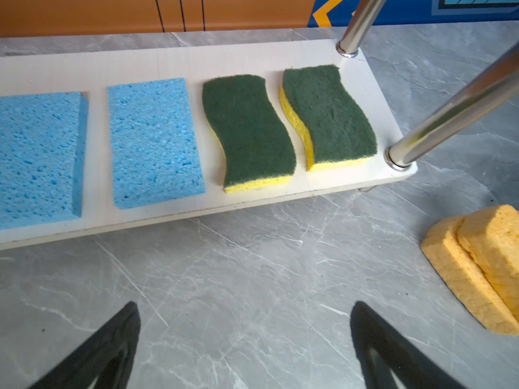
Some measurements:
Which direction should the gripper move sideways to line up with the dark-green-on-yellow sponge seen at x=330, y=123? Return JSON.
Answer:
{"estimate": "right"}
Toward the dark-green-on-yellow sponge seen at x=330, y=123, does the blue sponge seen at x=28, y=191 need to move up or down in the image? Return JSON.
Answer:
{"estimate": "up"}
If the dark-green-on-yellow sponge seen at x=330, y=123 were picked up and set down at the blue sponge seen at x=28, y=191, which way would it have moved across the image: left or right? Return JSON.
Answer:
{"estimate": "left"}
